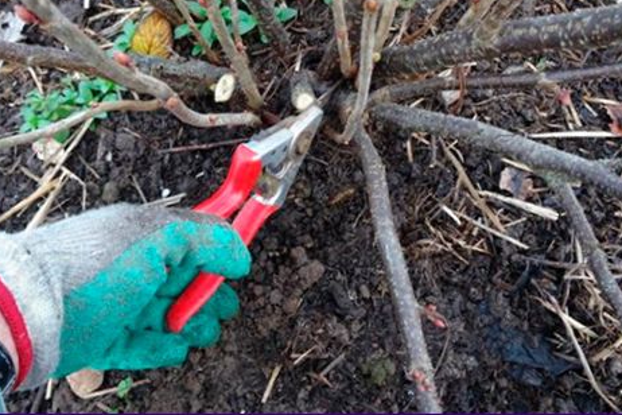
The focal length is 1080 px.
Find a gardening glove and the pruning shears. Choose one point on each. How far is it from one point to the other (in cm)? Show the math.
Gardening glove: pixel (104, 287), depth ≈ 74.8 cm
Pruning shears: pixel (267, 198), depth ≈ 79.8 cm
Offset in the image plane ≈ 12.7 cm
Depth offset = 79.8 - 74.8 = 5.0 cm
Total distance = sqrt(offset in the image plane^2 + depth offset^2) = sqrt(12.7^2 + 5.0^2) = 13.6 cm
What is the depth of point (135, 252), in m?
0.750
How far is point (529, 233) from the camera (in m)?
0.874
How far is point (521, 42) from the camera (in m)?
0.663
